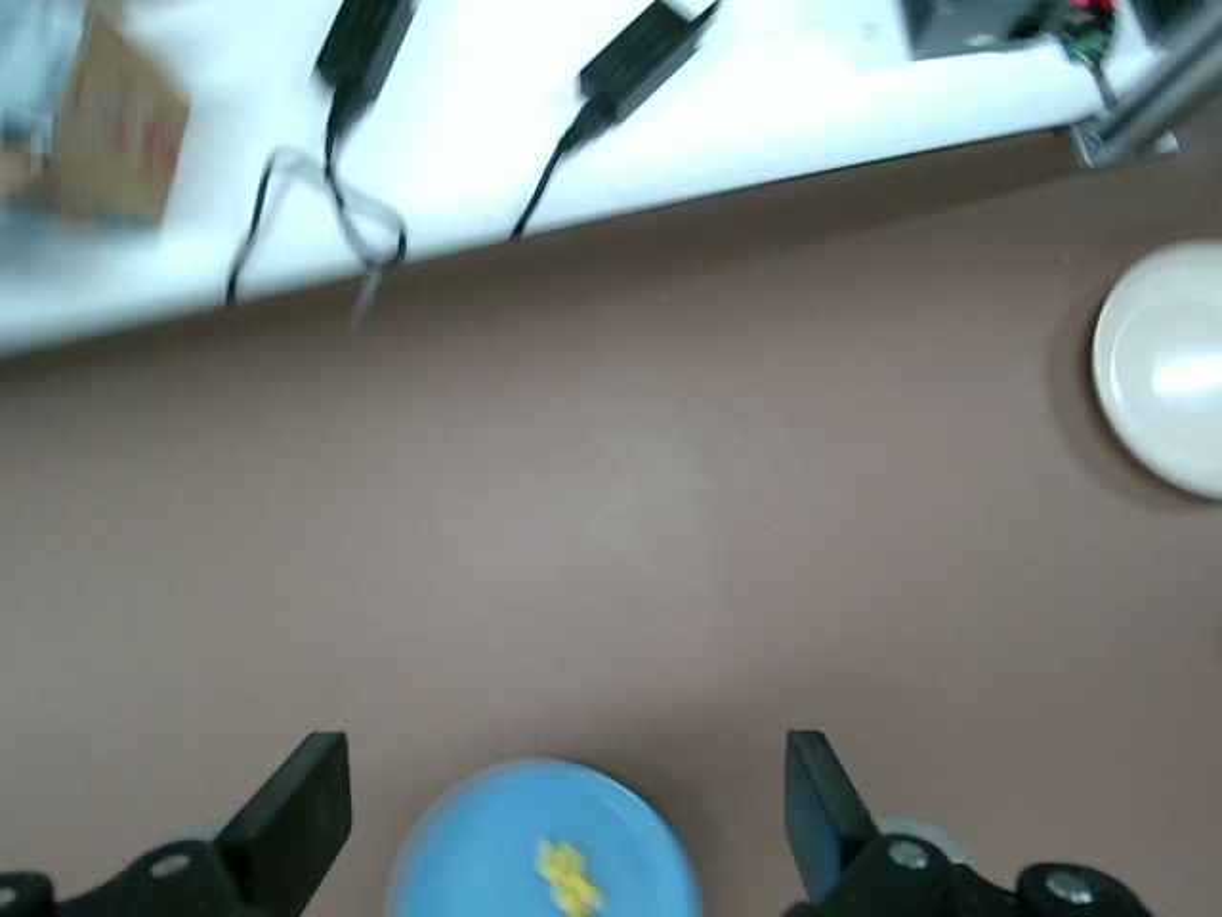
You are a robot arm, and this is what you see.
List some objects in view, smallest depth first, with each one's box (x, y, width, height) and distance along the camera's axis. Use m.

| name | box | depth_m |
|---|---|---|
| cardboard box | [0, 4, 189, 220] | 0.490 |
| yellow object | [537, 841, 64, 76] | 0.505 |
| blue plate | [388, 760, 313, 157] | 0.509 |
| black power adapter | [512, 0, 208, 239] | 0.518 |
| white plate | [1092, 241, 130, 258] | 0.576 |

